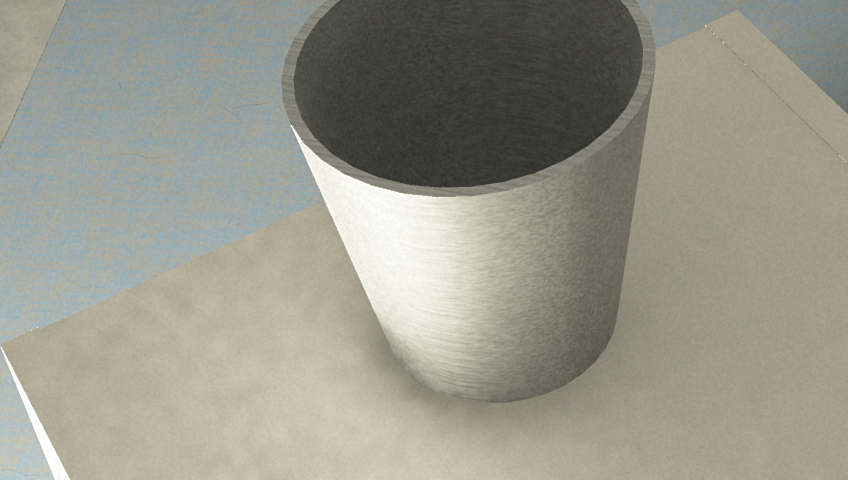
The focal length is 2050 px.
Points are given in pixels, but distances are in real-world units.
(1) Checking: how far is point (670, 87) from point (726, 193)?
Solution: Going straight from point (670, 87) to point (726, 193) covers 4.7 centimeters.
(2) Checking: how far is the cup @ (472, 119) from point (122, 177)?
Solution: Going straight from the cup @ (472, 119) to point (122, 177) covers 71.7 centimeters.
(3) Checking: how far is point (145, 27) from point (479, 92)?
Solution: Going straight from point (145, 27) to point (479, 92) covers 82.1 centimeters.
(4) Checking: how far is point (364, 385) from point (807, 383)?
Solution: Going straight from point (364, 385) to point (807, 383) covers 11.6 centimeters.
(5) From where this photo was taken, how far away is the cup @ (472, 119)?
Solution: The estimated depth of the cup @ (472, 119) from the camera is 55.2 centimeters.
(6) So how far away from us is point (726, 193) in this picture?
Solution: From where the picture was taken, point (726, 193) is about 57.9 centimeters away.
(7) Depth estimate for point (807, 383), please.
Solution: In this image, the depth of point (807, 383) is roughly 52.9 centimeters.
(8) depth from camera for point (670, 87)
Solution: The range from the camera to point (670, 87) is 61.1 centimeters.
